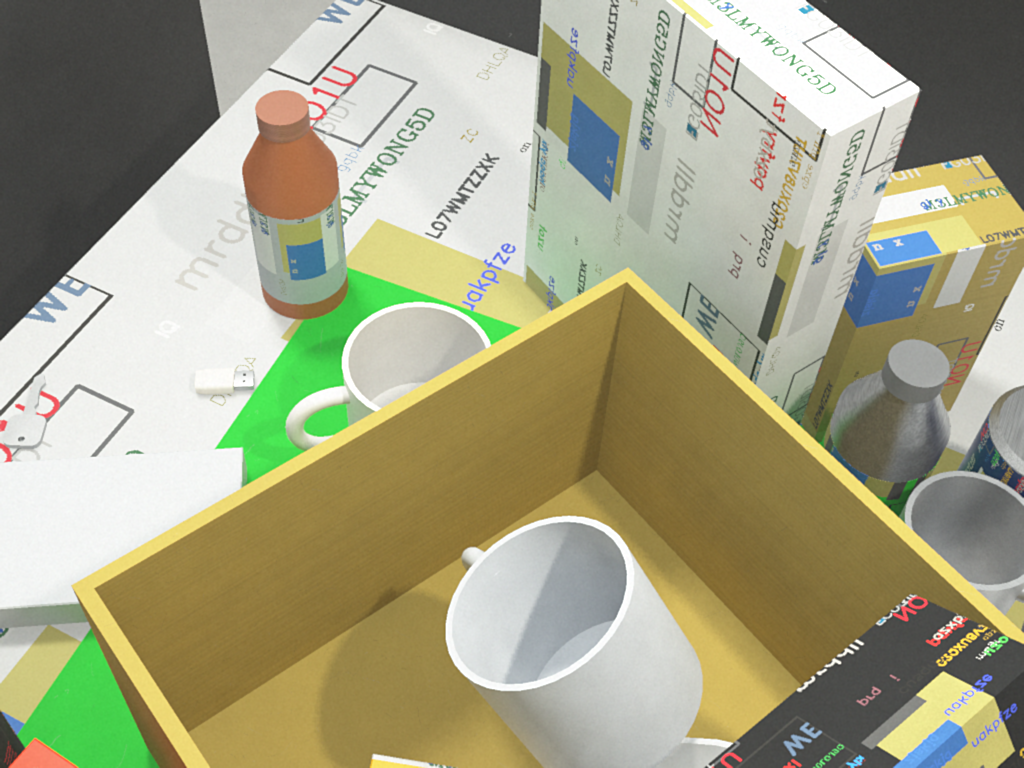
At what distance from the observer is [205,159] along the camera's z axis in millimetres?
936

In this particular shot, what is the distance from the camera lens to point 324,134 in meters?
0.956

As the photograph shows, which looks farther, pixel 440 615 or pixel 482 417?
pixel 440 615

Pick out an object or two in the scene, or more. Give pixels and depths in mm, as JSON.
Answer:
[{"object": "USB stick", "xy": [223, 381], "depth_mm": 806}, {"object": "bottle", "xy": [295, 210], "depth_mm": 771}]

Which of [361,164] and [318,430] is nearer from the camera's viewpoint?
[318,430]

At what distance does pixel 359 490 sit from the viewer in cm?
62.0

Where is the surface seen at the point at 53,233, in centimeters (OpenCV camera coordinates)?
(-38.7, -12.7, 111.2)

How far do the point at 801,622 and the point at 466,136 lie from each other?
45.6cm

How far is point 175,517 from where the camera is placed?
0.729 meters

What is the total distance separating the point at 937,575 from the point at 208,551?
1.024 feet

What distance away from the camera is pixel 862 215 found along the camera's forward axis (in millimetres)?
629

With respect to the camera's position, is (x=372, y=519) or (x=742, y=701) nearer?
(x=372, y=519)

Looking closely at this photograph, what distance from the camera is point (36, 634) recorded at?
2.326 feet

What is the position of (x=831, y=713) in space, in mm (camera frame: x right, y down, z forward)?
(119, 123, 491)

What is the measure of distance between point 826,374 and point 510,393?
21.5 centimetres

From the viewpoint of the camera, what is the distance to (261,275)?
83.4 cm

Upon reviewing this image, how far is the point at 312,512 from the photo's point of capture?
60.7 cm

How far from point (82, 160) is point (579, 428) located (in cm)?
59.1
